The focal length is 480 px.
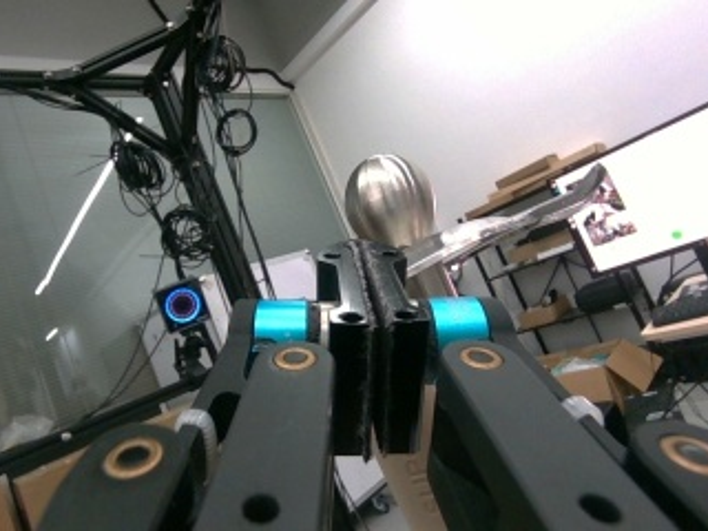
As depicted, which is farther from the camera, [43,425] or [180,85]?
[43,425]

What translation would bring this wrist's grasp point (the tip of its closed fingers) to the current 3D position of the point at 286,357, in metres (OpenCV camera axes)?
(-0.008, 0.008, -0.041)

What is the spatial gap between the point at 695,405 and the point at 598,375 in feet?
1.294

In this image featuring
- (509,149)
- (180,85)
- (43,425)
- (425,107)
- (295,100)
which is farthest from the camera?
(295,100)

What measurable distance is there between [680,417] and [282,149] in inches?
113.12

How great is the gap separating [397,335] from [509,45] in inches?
122.25

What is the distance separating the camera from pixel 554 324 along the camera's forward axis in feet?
9.596

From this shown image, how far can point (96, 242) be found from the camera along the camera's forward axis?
2.660m

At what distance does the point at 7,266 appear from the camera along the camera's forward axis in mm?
2339

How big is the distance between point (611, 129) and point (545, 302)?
1.029m

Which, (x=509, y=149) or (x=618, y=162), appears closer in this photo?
(x=618, y=162)

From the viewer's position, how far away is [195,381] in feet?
4.344

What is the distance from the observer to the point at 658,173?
1.459 m

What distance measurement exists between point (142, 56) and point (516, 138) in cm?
214.0

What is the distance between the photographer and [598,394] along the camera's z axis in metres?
2.205

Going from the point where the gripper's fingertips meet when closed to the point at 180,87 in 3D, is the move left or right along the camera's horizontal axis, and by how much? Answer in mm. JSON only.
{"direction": "left", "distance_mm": 577}

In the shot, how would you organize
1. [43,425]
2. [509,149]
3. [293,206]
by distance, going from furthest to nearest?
1. [293,206]
2. [509,149]
3. [43,425]

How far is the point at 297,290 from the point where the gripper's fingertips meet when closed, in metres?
2.342

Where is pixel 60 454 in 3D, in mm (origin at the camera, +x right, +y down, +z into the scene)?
(-1125, 727, 1734)

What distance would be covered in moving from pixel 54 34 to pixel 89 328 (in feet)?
5.834

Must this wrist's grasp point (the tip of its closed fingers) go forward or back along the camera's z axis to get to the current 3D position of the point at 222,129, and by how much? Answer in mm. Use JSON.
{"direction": "forward", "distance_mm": 1325}

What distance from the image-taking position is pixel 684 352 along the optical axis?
2.493 m

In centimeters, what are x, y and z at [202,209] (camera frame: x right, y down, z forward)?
(-46.5, -17.2, 143.1)

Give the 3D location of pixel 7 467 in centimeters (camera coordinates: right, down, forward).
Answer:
(-77.2, 45.3, 99.5)

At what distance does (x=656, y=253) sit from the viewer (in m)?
1.502

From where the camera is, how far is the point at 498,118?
2.912m
